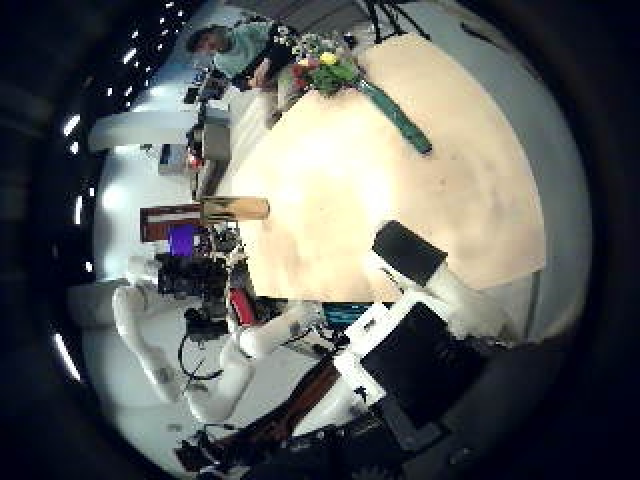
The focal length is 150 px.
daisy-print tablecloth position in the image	Not visible.
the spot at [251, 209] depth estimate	0.583 m.
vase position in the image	[237, 207]
